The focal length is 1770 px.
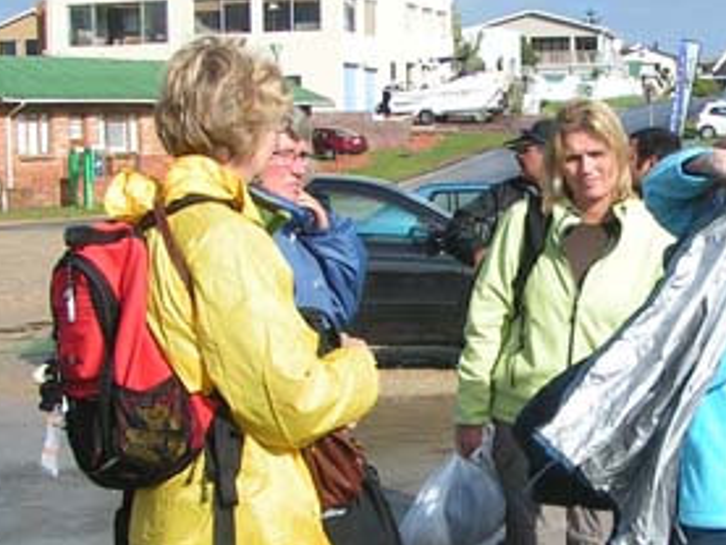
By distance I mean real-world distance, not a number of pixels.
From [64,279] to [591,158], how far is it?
195 cm

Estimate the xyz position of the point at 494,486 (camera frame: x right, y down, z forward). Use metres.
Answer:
(0.36, 0.59, 4.88)

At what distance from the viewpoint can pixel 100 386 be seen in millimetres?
3306

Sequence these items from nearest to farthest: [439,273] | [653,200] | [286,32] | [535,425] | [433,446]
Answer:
[535,425], [653,200], [433,446], [439,273], [286,32]

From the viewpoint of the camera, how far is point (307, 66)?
78.2 meters

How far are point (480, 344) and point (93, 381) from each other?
6.33 ft

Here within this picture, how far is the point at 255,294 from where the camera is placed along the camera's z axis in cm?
327

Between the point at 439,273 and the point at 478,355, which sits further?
the point at 439,273

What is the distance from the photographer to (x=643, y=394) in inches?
157

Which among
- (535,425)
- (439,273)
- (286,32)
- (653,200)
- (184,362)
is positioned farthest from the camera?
(286,32)

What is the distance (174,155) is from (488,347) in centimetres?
175

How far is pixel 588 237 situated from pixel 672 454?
1.10 meters

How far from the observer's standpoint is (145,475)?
331 cm

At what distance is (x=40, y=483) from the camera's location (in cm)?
955

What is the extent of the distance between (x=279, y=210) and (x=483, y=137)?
56.8 meters

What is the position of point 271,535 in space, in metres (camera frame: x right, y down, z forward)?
(-0.18, 0.50, 3.37)

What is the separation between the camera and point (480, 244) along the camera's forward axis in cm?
966

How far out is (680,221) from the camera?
4.82 meters

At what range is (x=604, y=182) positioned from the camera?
193 inches

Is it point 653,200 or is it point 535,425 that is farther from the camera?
point 653,200

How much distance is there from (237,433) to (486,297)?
6.01 ft

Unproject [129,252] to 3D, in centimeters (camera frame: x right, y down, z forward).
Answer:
(-43, -4, 335)
